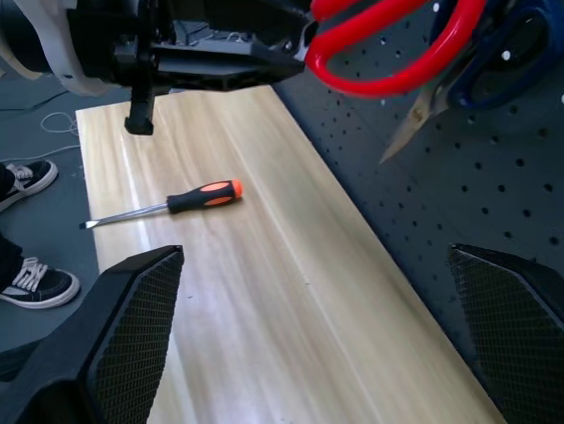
If you measured from the camera, would the spot at (442, 372) or the spot at (118, 178) be closer?
Answer: spot at (442, 372)
How much is the distance from the screwdriver at (176, 202) to the spot at (214, 410) (metres)? Just the number.
Answer: 0.222
Which of the spot at (214, 410) and the screwdriver at (176, 202) is at the front, depth-wise?
Answer: spot at (214, 410)
Depth to the spot at (31, 28), please. (in metres) Just the number.
Answer: 0.171
camera to the spot at (291, 67) distance pls
(in metres) Just the number.
Answer: 0.190
